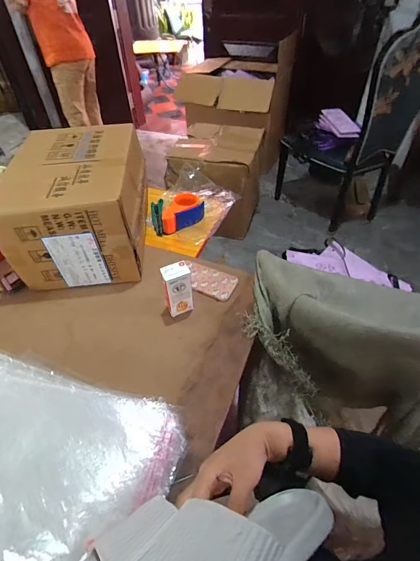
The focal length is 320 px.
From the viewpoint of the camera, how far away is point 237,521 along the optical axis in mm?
291

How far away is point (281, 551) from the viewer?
0.916ft

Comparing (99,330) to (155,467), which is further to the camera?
(99,330)

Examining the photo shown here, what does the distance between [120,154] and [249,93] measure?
4.422 ft

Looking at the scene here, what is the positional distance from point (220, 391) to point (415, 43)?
4.345ft

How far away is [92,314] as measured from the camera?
2.432ft

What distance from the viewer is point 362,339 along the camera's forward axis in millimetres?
640

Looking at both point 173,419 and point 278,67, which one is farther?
point 278,67

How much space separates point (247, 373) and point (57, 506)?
0.452 metres

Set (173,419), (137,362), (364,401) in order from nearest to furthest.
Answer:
1. (173,419)
2. (137,362)
3. (364,401)

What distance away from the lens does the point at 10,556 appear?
0.419 metres

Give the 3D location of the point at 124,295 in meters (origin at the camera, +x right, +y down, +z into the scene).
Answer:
(-0.207, 0.036, 0.771)

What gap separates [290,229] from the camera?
185.0cm

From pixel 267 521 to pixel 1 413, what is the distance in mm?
452

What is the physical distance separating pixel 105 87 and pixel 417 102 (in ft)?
6.908

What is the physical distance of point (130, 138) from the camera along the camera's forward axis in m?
0.809

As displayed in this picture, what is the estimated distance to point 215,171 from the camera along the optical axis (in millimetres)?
1560

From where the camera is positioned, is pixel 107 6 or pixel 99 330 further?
pixel 107 6

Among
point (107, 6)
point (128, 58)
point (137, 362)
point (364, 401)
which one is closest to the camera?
point (137, 362)

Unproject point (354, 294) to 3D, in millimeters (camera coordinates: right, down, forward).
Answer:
(309, 30, 678)

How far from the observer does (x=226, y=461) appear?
0.359m

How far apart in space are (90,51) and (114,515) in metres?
2.296

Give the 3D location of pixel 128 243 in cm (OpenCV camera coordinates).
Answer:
(-18.1, -8.3, 71.0)
